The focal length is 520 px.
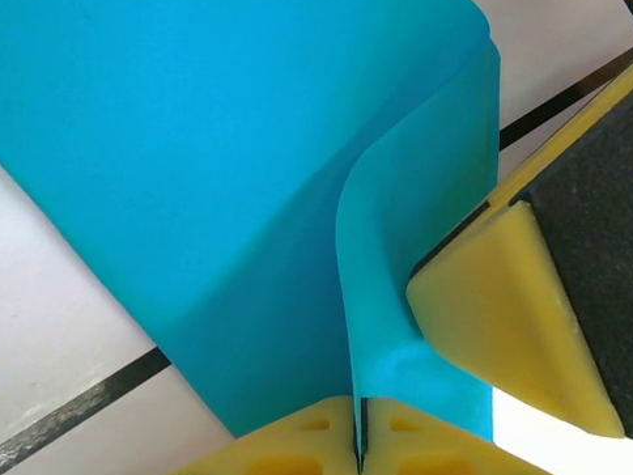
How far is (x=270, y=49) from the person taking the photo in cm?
10.2

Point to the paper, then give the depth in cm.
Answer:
(199,115), 9.7 cm

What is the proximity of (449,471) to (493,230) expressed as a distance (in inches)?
1.32

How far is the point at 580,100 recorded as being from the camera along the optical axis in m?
0.121

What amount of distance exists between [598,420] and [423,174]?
0.056m

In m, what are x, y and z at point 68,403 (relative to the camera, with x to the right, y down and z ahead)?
(-0.040, 0.027, 0.087)

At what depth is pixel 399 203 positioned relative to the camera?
0.102 m

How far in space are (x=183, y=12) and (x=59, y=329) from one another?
61 millimetres

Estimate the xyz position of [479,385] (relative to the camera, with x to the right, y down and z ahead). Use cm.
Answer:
(3.3, 3.0, 10.1)

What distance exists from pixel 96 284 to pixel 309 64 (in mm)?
57

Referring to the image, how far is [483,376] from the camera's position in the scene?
0.281ft

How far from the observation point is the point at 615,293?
0.061 metres

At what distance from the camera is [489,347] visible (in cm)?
8.0

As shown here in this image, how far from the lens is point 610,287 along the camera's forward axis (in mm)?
61

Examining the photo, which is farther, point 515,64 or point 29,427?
point 515,64

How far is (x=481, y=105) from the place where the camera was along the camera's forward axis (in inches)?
4.39

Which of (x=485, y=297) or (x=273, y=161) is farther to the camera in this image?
(x=273, y=161)

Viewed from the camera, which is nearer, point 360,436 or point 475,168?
point 360,436
